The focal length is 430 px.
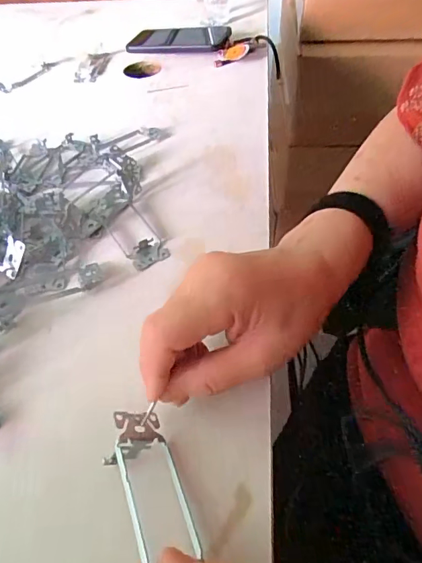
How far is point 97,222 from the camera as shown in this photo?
16.41 inches

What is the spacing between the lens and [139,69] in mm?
644

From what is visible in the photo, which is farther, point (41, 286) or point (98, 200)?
point (98, 200)

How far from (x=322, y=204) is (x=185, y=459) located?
0.664 feet

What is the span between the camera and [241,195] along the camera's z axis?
0.457 metres

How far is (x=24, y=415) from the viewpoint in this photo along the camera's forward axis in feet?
0.994

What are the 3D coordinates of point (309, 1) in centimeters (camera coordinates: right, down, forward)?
(19.5, -55.9, 81.8)

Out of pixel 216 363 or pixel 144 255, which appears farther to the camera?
pixel 144 255

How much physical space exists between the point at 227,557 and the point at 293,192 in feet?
2.942

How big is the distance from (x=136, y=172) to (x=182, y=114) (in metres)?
0.137

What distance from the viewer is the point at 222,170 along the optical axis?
0.484 meters

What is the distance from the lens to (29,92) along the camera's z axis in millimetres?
625

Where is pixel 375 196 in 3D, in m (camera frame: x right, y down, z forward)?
(0.124, -0.065, 0.325)

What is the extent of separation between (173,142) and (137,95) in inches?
5.48

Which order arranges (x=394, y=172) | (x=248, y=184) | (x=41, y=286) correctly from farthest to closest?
(x=248, y=184) → (x=41, y=286) → (x=394, y=172)

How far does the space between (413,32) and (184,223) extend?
2.957 feet

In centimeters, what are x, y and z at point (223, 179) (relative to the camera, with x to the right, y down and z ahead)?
(1.3, -11.7, 47.5)

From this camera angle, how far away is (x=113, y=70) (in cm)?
63.2

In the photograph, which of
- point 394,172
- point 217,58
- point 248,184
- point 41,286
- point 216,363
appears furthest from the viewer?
point 217,58

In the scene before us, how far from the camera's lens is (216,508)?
267 mm

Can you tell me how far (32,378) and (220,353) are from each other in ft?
0.490

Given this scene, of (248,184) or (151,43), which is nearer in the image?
(248,184)

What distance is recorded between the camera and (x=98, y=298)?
363mm
